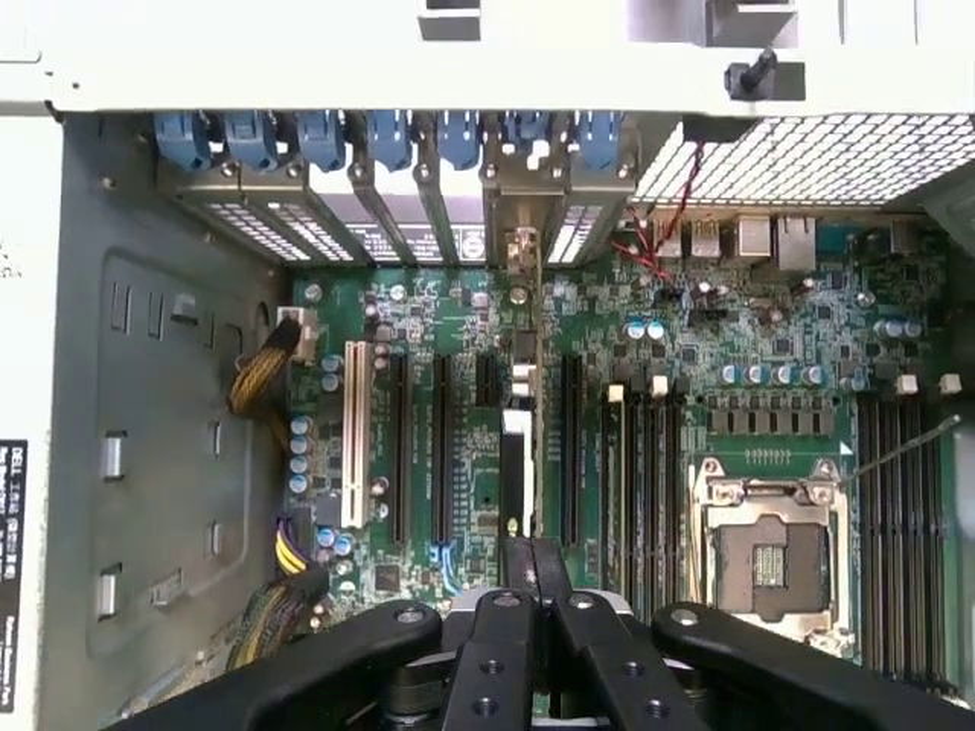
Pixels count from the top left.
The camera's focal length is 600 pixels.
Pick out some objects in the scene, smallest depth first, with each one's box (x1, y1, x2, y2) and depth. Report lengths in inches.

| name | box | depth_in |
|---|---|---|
| blue plastic clip | [437, 111, 480, 171] | 6.5 |
| blue plastic clip | [367, 110, 413, 172] | 6.6 |
| blue plastic clip | [222, 111, 279, 172] | 6.7 |
| blue plastic clip | [576, 111, 620, 171] | 6.7 |
| blue plastic clip | [294, 110, 346, 172] | 6.7 |
| blue plastic clip | [154, 111, 212, 171] | 6.7 |
| green motherboard | [286, 224, 954, 682] | 10.9 |
| blue capacitor | [288, 475, 308, 493] | 11.0 |
| metal expansion slot cover | [341, 341, 372, 528] | 11.0 |
| blue capacitor | [315, 527, 337, 548] | 11.0 |
| blue capacitor | [334, 535, 353, 556] | 11.1 |
| black RAM slot | [561, 355, 583, 545] | 11.1 |
| black PCIe slot | [899, 399, 929, 679] | 11.1 |
| black PCIe slot | [920, 407, 948, 687] | 11.2 |
| black PCIe slot | [879, 402, 906, 679] | 11.2 |
| black PCIe slot | [388, 353, 413, 544] | 11.3 |
| black PCIe slot | [643, 397, 663, 621] | 11.3 |
| black PCIe slot | [661, 394, 682, 605] | 11.3 |
| black PCIe slot | [431, 355, 454, 544] | 11.3 |

